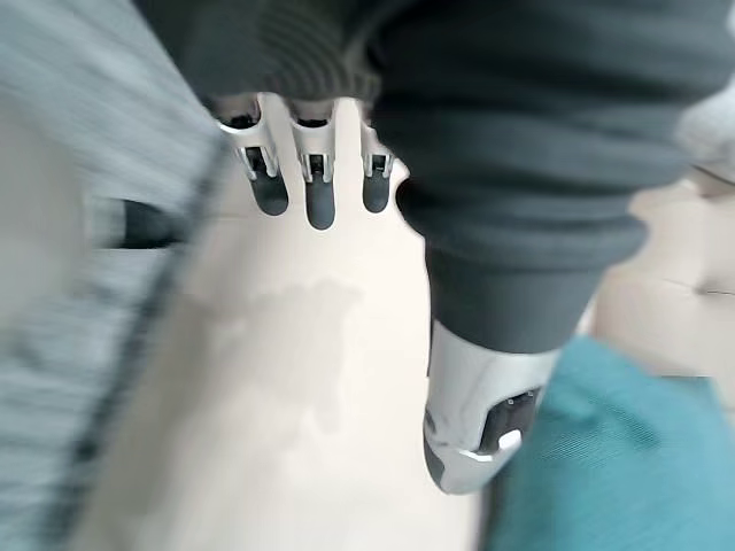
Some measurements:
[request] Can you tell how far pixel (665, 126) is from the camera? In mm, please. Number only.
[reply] 50
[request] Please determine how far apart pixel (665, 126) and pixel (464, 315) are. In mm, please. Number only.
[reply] 42
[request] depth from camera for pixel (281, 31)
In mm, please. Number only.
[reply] 61
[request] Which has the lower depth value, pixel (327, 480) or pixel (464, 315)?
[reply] pixel (464, 315)
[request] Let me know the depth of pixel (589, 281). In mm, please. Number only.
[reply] 63
